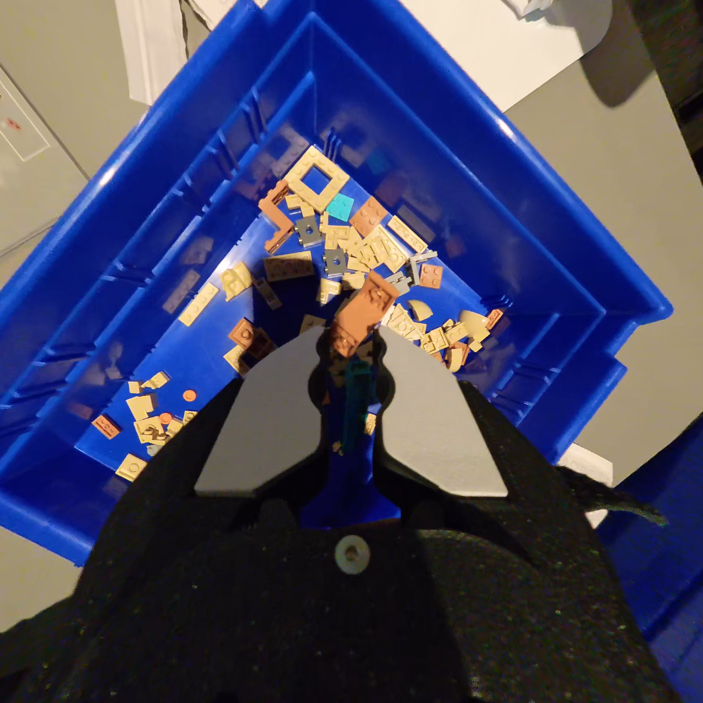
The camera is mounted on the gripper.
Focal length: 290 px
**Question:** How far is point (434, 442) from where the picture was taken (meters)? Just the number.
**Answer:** 0.075

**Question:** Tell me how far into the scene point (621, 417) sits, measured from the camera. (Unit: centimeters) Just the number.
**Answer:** 26.0

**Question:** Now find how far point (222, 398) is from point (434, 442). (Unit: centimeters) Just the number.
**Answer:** 6.0

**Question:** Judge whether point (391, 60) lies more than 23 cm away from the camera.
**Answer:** no

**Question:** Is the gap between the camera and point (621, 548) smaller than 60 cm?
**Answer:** yes

